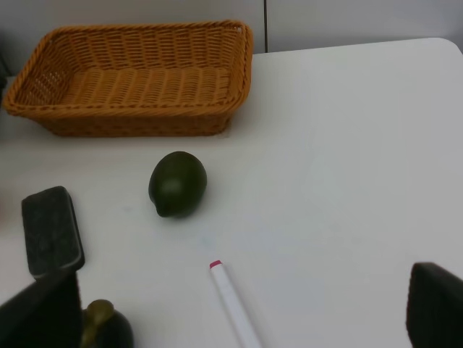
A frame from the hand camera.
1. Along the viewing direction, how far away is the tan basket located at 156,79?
Approx. 25.6 in
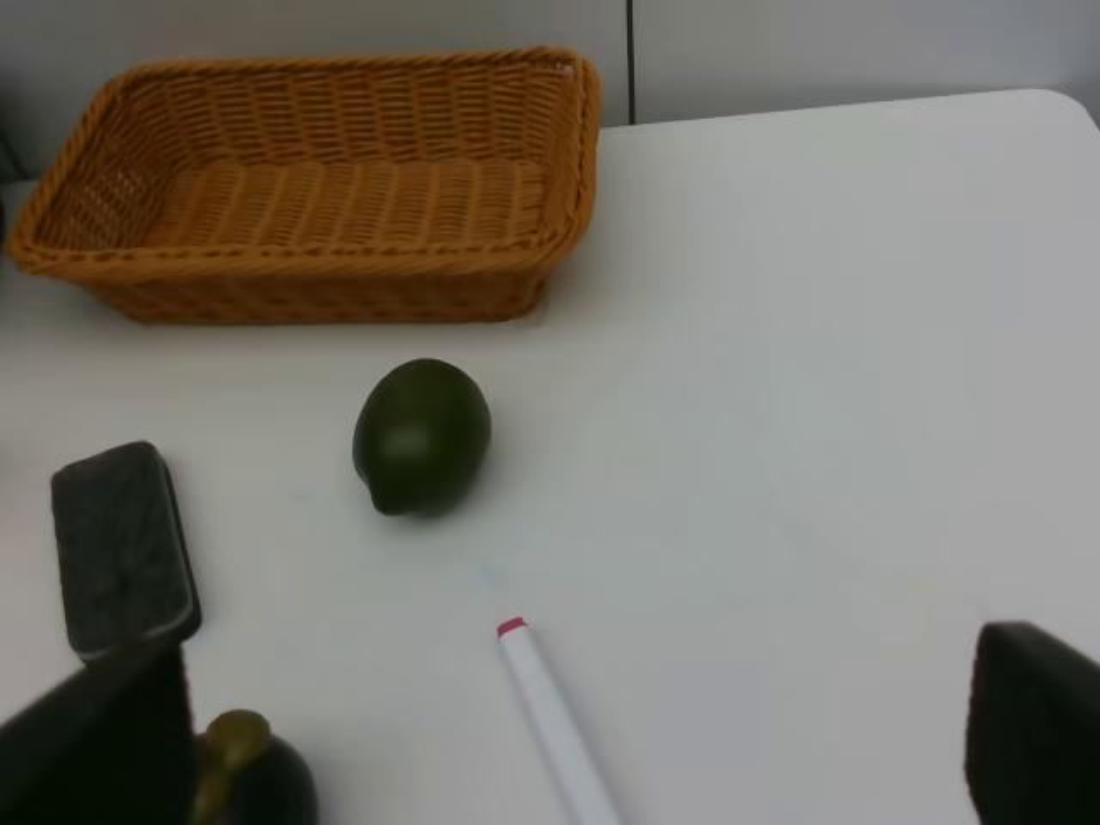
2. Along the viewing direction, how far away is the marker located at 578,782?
Approx. 14.6 in
